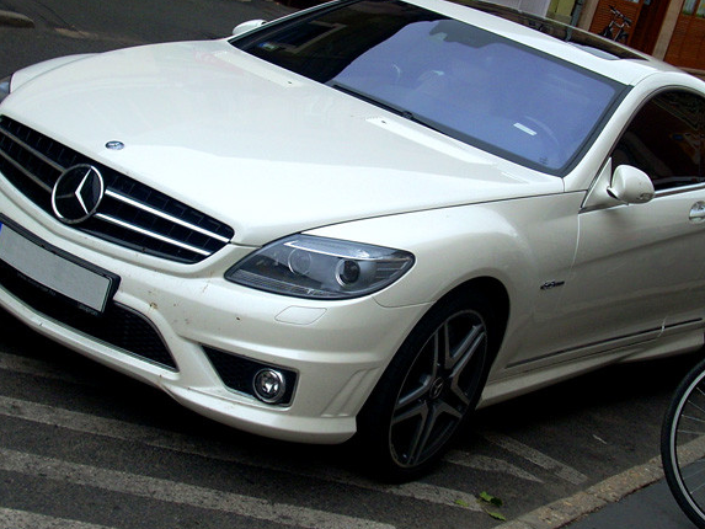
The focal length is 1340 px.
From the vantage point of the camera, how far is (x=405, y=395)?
4.67 metres

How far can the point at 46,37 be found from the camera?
1192cm

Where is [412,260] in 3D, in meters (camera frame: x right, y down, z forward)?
(0.20, -0.01, 4.39)

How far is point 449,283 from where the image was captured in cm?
452

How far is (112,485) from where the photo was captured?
14.0ft

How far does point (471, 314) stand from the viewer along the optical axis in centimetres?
480

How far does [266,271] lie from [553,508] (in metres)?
1.57

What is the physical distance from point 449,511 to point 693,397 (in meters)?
1.10

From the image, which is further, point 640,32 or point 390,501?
point 640,32

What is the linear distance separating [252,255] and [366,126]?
3.80ft

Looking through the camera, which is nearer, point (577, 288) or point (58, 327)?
point (58, 327)

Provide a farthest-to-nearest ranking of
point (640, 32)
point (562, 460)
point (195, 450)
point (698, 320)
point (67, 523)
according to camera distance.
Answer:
point (640, 32)
point (698, 320)
point (562, 460)
point (195, 450)
point (67, 523)

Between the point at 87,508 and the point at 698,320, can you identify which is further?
the point at 698,320

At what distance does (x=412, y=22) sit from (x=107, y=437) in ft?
8.60

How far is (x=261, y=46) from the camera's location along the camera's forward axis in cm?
624

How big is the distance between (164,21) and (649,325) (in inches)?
373

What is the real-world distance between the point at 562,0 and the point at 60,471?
76.9ft

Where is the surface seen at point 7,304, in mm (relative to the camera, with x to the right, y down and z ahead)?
(-1190, 138, 4665)

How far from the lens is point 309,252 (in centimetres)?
429

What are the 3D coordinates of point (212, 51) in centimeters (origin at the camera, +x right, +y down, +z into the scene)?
(-63, -97, 609)

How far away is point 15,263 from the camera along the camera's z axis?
463 cm

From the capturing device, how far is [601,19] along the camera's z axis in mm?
28151

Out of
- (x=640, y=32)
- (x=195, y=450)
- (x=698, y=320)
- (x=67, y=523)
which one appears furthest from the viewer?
(x=640, y=32)
